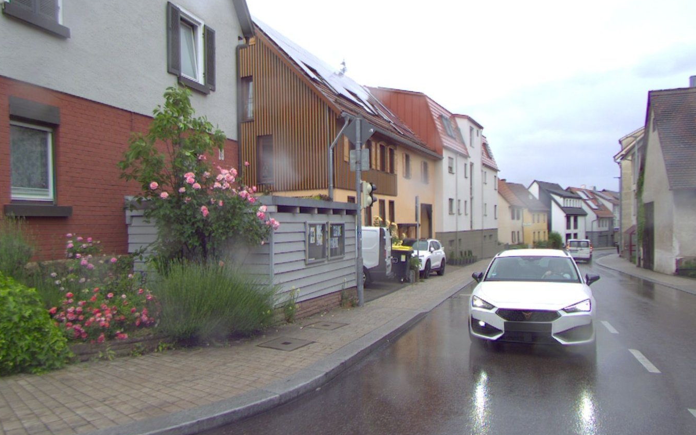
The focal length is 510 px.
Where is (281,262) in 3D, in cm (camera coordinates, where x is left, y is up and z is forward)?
(121, -77, 908)

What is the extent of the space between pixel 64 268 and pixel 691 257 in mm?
27630

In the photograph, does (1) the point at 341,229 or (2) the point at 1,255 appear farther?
(1) the point at 341,229

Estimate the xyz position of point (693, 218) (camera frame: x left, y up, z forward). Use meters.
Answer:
(-16.38, -0.09, 26.22)

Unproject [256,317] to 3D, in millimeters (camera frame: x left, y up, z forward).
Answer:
(1392, -1458, 7649)

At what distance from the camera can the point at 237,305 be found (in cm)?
706

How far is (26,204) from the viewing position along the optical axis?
733 cm

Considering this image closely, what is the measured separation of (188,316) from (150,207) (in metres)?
2.78

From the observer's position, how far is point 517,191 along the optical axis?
76.5 m

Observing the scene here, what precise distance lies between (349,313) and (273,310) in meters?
2.08

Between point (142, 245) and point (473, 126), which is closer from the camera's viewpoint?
point (142, 245)

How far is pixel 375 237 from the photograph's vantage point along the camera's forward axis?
54.7 feet

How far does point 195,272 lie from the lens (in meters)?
6.89

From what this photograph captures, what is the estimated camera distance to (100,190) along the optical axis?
886 cm

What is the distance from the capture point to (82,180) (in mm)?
8472

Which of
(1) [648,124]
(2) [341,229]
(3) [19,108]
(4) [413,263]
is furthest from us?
(1) [648,124]

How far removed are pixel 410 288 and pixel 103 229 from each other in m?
9.69

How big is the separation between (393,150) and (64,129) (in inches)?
836

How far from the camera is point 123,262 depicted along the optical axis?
8.30 meters

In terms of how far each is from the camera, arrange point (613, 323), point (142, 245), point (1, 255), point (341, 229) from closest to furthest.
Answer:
point (1, 255), point (142, 245), point (613, 323), point (341, 229)

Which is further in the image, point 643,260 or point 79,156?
point 643,260

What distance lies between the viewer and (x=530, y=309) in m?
7.76

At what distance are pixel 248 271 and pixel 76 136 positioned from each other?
3.70 metres
